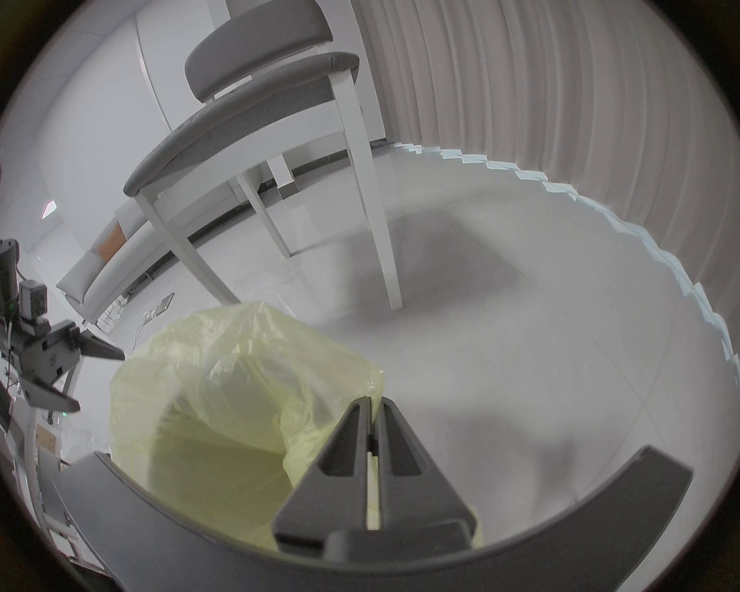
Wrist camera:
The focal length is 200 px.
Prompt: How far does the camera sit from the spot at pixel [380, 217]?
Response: Roughly 11.4 in

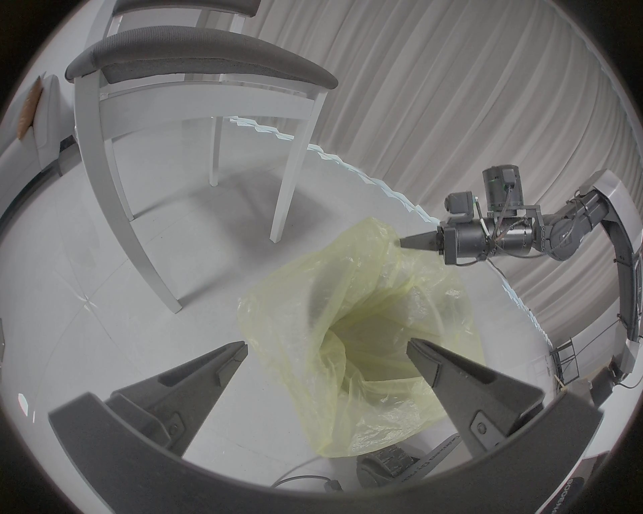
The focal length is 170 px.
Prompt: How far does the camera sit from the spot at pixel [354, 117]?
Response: Roughly 39.9 in

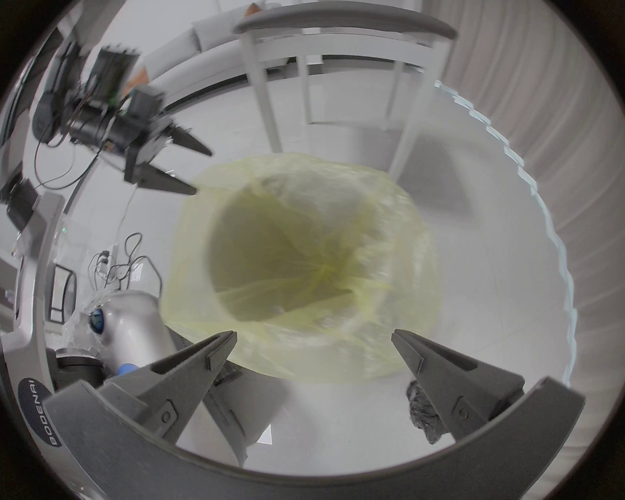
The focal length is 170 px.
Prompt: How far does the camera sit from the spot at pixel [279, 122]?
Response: Roughly 27.1 in

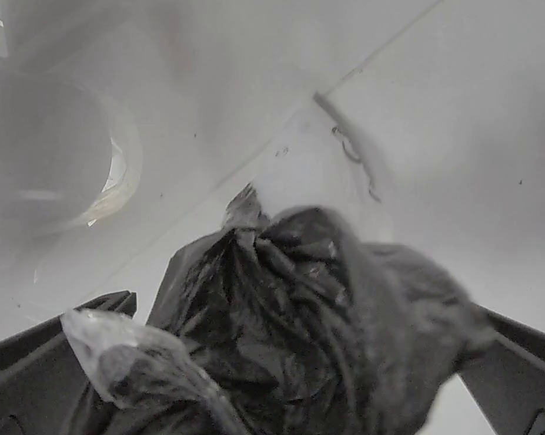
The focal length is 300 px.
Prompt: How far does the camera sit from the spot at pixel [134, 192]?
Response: Roughly 7.7 in

